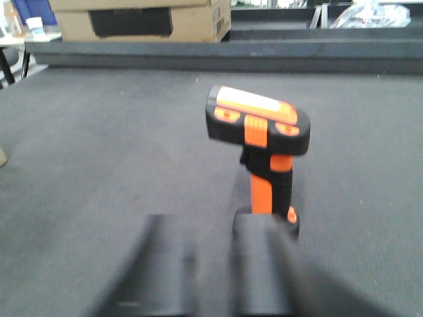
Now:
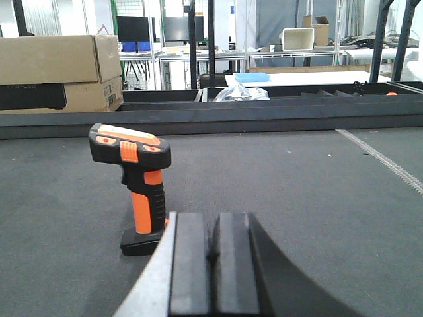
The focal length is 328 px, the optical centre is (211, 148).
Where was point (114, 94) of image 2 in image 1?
[223, 18]
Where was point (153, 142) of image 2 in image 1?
[288, 118]
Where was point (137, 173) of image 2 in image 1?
[262, 155]
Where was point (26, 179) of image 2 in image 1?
[134, 120]
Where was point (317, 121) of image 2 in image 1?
out of view
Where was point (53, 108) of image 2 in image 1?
[159, 35]
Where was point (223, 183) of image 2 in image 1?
[358, 151]
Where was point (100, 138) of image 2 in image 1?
[220, 111]
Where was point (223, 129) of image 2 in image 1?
[355, 68]
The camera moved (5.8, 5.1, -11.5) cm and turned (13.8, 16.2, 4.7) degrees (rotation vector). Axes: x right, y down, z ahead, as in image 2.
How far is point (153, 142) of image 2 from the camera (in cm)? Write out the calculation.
Same point in image 1: (288, 118)
Lens distortion: small
Without the rotation = (288, 118) rotated by (-13.8, -16.2, -4.7) degrees = (194, 195)
Parallax in y = 195 - 142 = 53 px
Pixels from centre = 195 - 148 = 47 px
Depth = (focal length * move down - pixels from centre * move ahead) / parallax = (328 * 5.1 - 47 * (-11.5)) / 53 = (1672.8 - (-540.5)) / 53 = 2213.3 / 53 = 41.8 cm
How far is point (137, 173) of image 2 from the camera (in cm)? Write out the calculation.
Same point in image 1: (262, 155)
Lens distortion: small
Without the rotation = (262, 155) rotated by (-13.8, -16.2, -4.7) degrees = (172, 236)
Parallax in y = 236 - 173 = 63 px
Pixels from centre = 236 - 148 = 88 px
Depth = (focal length * move down - pixels from centre * move ahead) / parallax = (328 * 5.1 - 88 * (-11.5)) / 63 = (1672.8 - (-1012)) / 63 = 2684.8 / 63 = 42.6 cm
